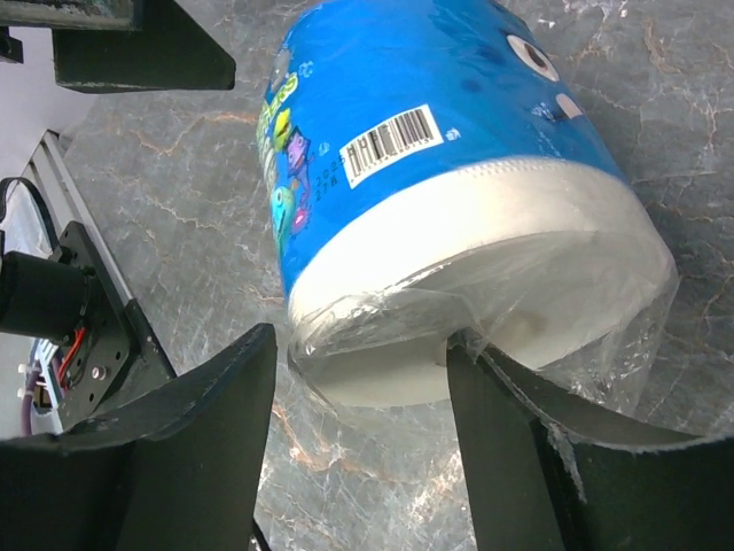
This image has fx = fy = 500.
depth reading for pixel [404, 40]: 5.5 inches
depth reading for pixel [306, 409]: 10.1 inches
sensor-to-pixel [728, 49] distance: 7.3 inches
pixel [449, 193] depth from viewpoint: 4.3 inches
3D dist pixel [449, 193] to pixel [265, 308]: 8.1 inches
